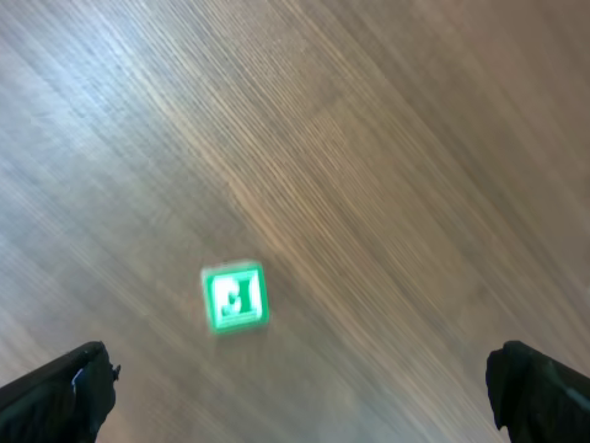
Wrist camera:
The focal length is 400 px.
Question: How far away does the surface at (242, 124) sit from the point where this was shot?
A. 19.6 in B. 9.1 in C. 1.9 in D. 4.2 in
Answer: B

Question: Estimate how far from the lens the surface at (283, 119) is.
A. 19.8 in B. 9.3 in C. 4.4 in
Answer: B

Question: Q: distance between the surface at (283, 119) and the surface at (285, 267)?
A. 1.9 in B. 3.4 in
Answer: B

